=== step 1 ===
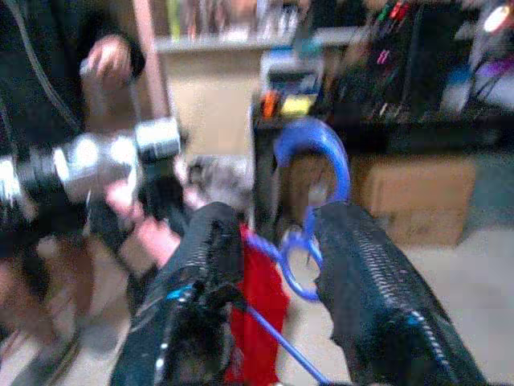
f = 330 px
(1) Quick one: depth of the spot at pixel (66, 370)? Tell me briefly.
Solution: The spot at pixel (66, 370) sits about 1101 millimeters away.
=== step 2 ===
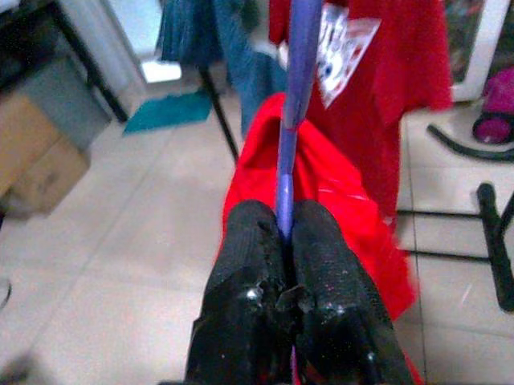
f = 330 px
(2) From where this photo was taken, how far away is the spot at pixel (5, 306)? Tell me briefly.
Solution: I'd say 1119 millimeters.
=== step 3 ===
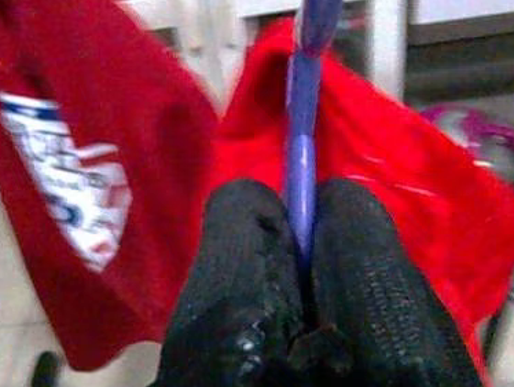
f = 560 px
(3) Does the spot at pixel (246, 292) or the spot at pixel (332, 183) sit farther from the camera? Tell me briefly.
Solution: The spot at pixel (332, 183) lies farther out.
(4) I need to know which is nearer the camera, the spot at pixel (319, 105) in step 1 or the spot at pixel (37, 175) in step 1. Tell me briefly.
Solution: The spot at pixel (37, 175) in step 1 sits closer.
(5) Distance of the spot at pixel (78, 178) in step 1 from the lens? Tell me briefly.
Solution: Looks like 415 millimeters.
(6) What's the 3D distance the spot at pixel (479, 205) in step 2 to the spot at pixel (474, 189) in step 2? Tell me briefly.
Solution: 63 millimeters or so.
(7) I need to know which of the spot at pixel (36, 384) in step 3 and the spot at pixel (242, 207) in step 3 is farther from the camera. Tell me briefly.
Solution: Farther: the spot at pixel (36, 384) in step 3
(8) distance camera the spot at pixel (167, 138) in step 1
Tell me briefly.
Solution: About 370 millimeters.
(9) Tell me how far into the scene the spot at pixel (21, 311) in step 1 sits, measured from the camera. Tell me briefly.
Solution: Somewhere near 991 millimeters.
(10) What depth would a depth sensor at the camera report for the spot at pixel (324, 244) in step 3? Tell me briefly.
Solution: Roughly 75 millimeters from the viewpoint.
